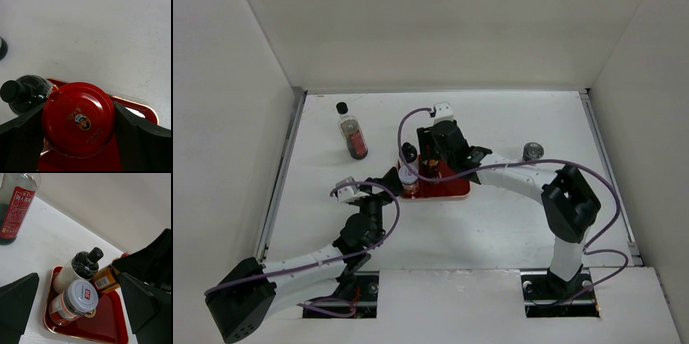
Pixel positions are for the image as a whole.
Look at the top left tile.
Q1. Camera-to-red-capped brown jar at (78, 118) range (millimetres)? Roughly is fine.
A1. 119 mm

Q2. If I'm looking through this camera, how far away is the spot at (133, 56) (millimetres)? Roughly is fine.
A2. 297 mm

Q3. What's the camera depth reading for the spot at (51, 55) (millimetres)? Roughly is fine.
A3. 318 mm

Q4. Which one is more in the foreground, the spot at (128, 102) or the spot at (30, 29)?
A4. the spot at (128, 102)

